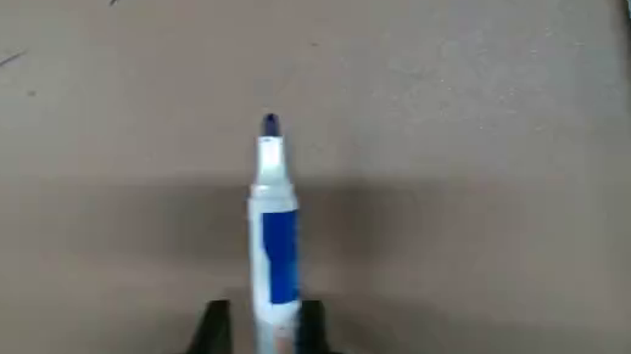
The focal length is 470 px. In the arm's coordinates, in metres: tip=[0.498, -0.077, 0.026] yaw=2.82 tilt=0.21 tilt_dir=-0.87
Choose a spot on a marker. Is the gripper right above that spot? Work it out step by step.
Marker: at (273, 229)
Going straight down, the gripper lands at: (268, 321)
Offset right in the picture ≈ 0.002 m
Offset up in the picture ≈ 0.031 m
Picture right, in the arm's axes = (cos(yaw), sin(yaw)) = (cos(2.82), sin(2.82)) = (-0.949, 0.316)
Picture up, in the arm's axes = (-sin(yaw), cos(yaw)) = (-0.316, -0.949)
Move = offset right × picture right + offset up × picture up = 0.002 × (-0.949, 0.316) + 0.031 × (-0.316, -0.949) = (-0.012, -0.029) m
New position = tip + move = (0.498, -0.077) + (-0.012, -0.029) = (0.486, -0.106) m
Length of the move = √((-0.012)² + (-0.029)²) = 0.031 m
Lined up (within 0.02 m)? 0.031 ≥ 0.02, so no
